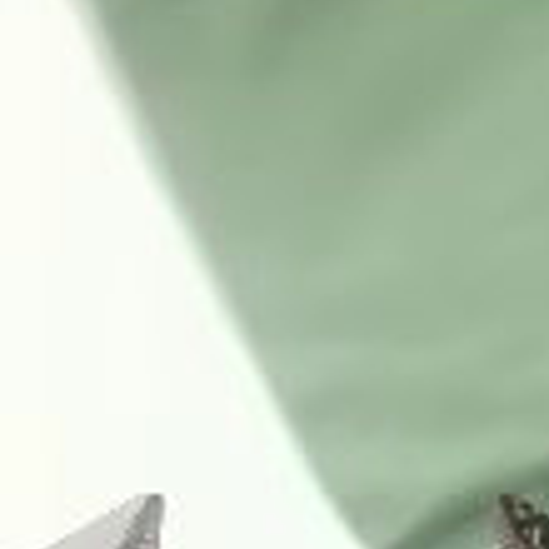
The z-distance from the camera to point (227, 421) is 0.239 metres.
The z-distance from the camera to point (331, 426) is 0.247 metres.
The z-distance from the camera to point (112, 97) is 0.195 metres.
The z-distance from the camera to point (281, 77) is 0.199 metres.
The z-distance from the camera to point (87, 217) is 0.206 metres.
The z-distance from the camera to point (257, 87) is 0.199 metres.
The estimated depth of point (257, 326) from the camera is 0.227 metres.
